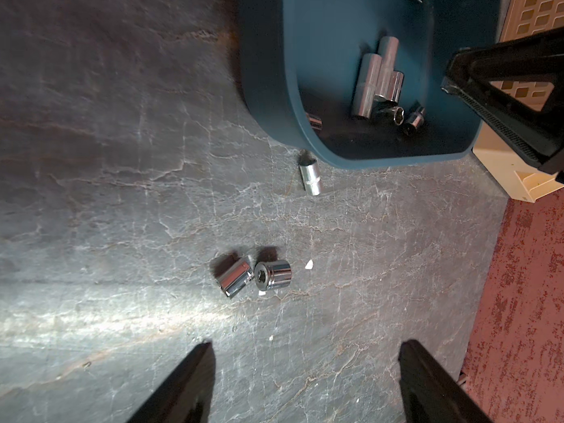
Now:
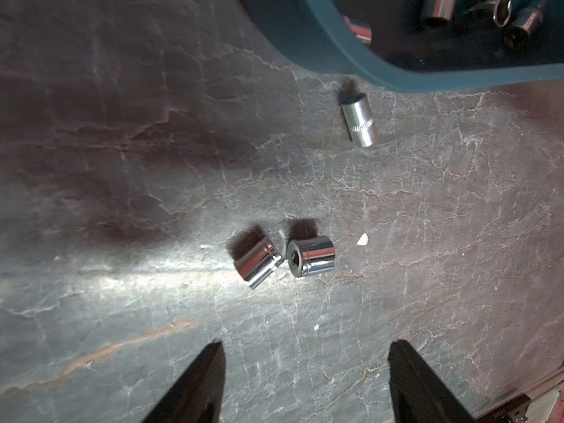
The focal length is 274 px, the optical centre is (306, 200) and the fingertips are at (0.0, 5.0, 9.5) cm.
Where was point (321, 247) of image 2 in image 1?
[283, 267]
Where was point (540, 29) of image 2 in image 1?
[422, 126]
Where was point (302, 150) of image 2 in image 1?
[271, 195]
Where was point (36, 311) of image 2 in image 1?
[54, 315]
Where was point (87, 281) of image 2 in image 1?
[101, 290]
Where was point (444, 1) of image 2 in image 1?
[365, 106]
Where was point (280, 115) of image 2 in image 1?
[258, 169]
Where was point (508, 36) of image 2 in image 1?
[405, 128]
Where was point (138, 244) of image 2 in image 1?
[145, 261]
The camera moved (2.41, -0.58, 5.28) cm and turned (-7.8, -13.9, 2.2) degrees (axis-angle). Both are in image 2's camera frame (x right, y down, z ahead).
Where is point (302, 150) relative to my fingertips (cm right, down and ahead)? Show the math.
Match in image 1: (271, 195)
Lens distortion: small
Corrected for the turn = (271, 195) rotated by (7.8, 13.9, -2.2) degrees = (337, 157)
Parallax in x = 337 - 302 = 35 px
Pixels from centre = 337 - 306 = 31 px
Depth = (focal length × move right - pixels from centre × move ahead) / parallax = (274 × 2.41 - 31 × 5.28) / 35 = (660.34 - 163.68) / 35 = 496.66 / 35 = 14.2 cm
Right of the camera ≈ -0.2 cm
Down from the camera ≈ -2.4 cm
From the fingertips = (right, down, depth) - fingertips = (-0.2, -2.4, 14.2) - (0.0, 5.0, 9.5) = (-0.2, -7.4, 4.7) cm
Would the fingertips close on that exact spot? no
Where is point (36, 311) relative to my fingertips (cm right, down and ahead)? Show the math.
Match in image 1: (54, 315)
Lens distortion: small
Corrected for the turn = (54, 315) rotated by (7.8, 13.9, -2.2) degrees = (166, 266)
Parallax in x = 166 - 36 = 130 px
Pixels from centre = 166 - 306 = -140 px
Depth = (focal length × move right - pixels from centre × move ahead) / parallax = (274 × 2.41 - (-140) × 5.28) / 130 = (660.34 - (-739.2)) / 130 = 1399.54 / 130 = 10.8 cm
Right of the camera ≈ -10.7 cm
Down from the camera ≈ 4.1 cm
From the fingertips = (right, down, depth) - fingertips = (-10.7, 4.1, 10.8) - (0.0, 5.0, 9.5) = (-10.7, -0.9, 1.3) cm
Would the fingertips close on that exact spot? no
